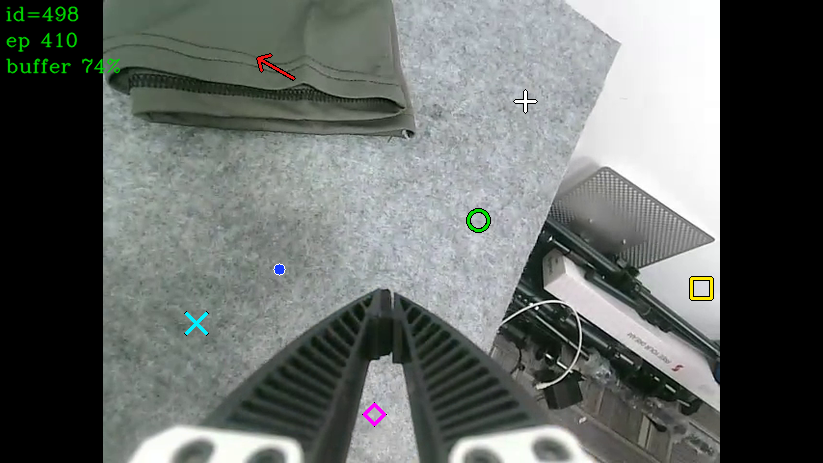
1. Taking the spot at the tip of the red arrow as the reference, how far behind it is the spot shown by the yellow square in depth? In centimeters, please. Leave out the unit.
48.4
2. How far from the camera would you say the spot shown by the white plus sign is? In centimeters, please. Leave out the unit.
30.4
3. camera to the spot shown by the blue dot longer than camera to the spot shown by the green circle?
no
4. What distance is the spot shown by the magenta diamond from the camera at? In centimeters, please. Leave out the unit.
20.7
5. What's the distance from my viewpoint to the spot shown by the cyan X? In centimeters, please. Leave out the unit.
19.6
